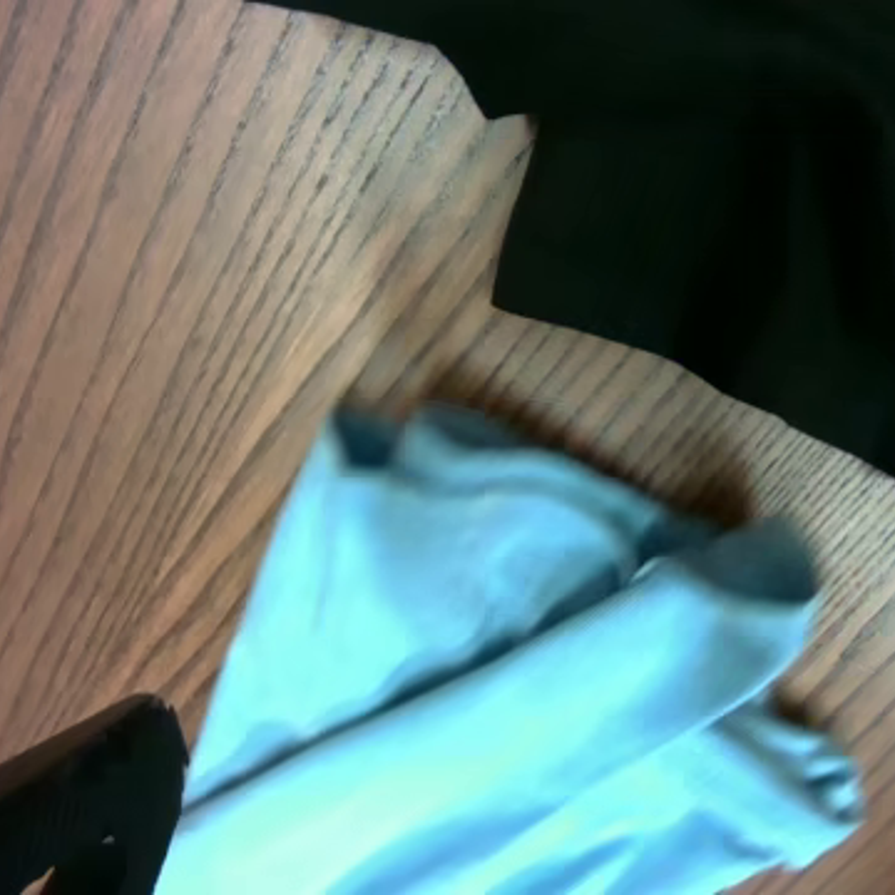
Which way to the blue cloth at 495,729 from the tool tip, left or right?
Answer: left
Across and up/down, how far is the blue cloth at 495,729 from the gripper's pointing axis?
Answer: left: 17 mm, then down: 89 mm
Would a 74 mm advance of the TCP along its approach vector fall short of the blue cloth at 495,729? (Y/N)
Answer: Y
